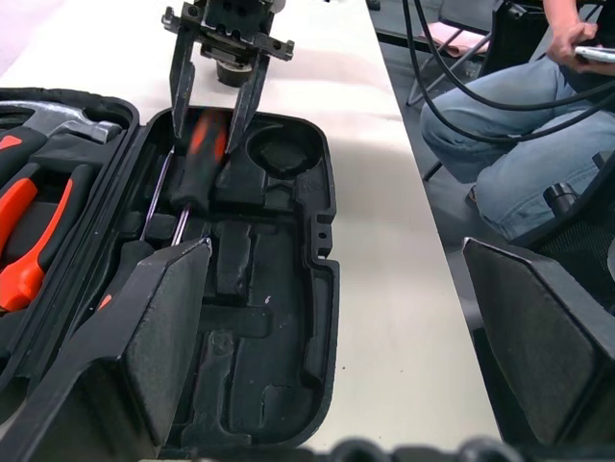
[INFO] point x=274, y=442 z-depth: 0.18 meters
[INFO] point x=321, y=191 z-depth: 0.27 meters
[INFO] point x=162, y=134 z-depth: 0.29 meters
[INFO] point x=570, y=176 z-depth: 0.71 meters
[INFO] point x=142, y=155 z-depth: 0.27 meters
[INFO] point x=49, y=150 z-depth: 0.26 meters
